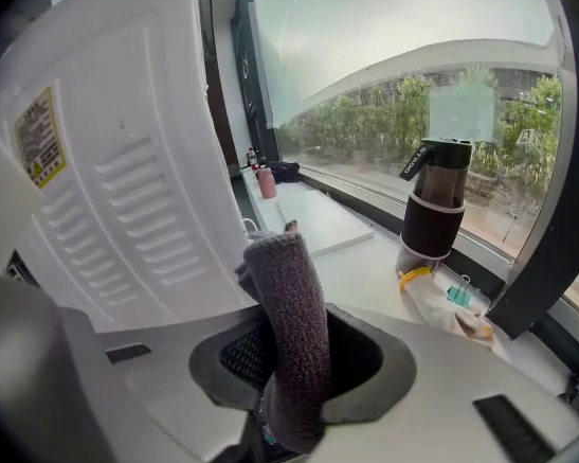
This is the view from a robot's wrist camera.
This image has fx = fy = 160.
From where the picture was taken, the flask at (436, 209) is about 17.0 cm away.
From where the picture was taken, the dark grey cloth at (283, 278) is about 7.3 cm away.
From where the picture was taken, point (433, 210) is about 17.4 cm away.
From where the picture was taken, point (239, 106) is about 182.5 cm away.
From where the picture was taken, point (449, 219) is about 16.5 cm away.
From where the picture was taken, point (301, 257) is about 7.4 cm away.
